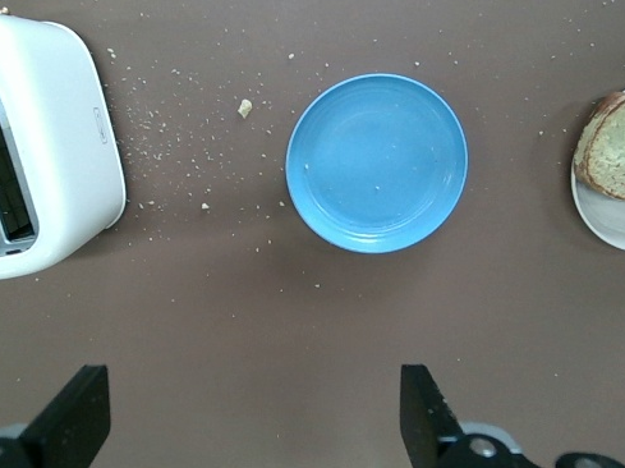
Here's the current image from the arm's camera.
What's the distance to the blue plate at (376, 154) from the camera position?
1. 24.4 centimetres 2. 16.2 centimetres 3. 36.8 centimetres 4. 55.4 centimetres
4
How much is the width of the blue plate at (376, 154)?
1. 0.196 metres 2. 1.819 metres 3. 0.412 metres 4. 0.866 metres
1
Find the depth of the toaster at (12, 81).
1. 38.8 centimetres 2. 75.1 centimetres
1
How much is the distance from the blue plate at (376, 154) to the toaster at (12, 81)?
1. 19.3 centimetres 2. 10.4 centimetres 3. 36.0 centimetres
3
